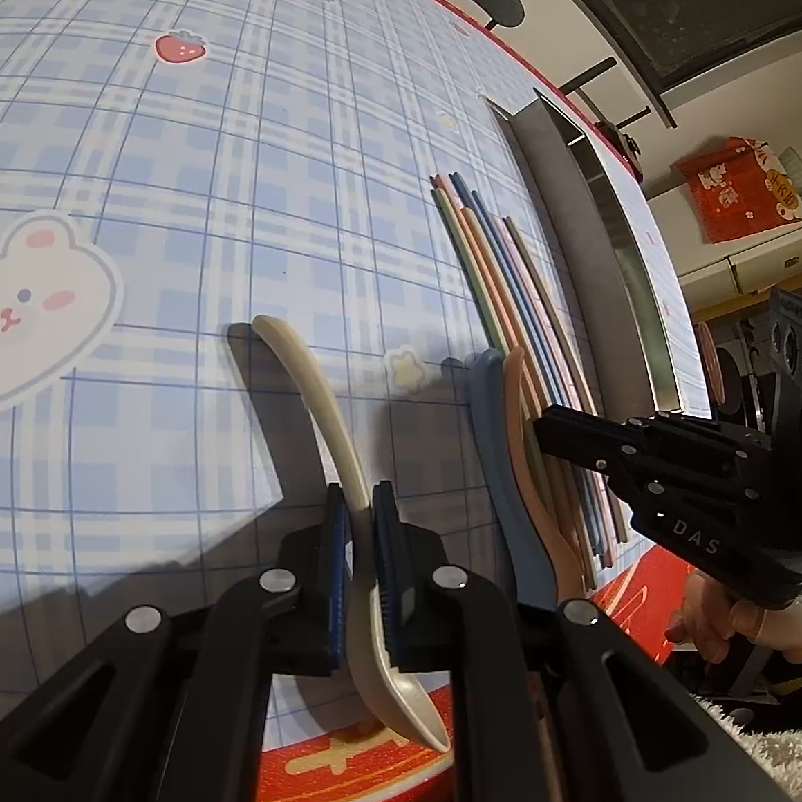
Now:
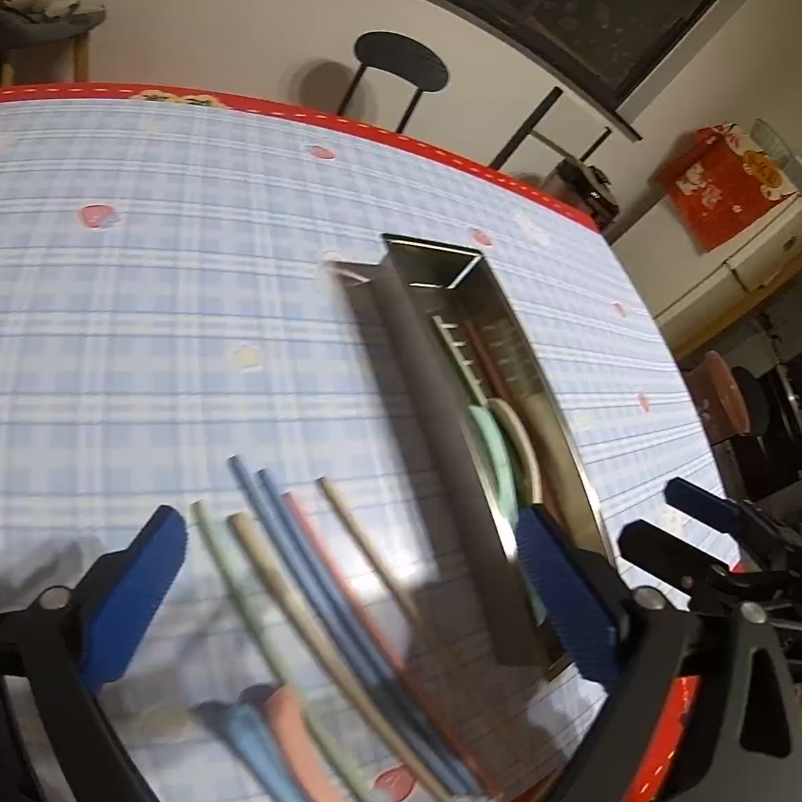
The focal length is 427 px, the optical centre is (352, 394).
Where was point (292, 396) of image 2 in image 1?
[480, 160]
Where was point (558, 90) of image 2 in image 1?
[612, 60]
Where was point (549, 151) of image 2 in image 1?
[589, 111]
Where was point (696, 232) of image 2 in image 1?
[706, 223]
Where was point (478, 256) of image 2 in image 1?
[584, 134]
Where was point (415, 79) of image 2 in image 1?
[492, 11]
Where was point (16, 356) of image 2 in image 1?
[266, 39]
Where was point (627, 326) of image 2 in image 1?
[655, 252]
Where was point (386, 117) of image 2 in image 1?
hidden
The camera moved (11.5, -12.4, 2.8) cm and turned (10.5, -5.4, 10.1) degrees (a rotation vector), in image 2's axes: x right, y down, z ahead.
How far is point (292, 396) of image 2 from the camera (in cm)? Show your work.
In image 1: (480, 160)
Lens distortion: too large to triangulate
Depth by eye ~ 23.1 cm
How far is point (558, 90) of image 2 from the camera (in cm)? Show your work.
In image 1: (612, 60)
Lens distortion: too large to triangulate
Depth by eye ~ 104.7 cm
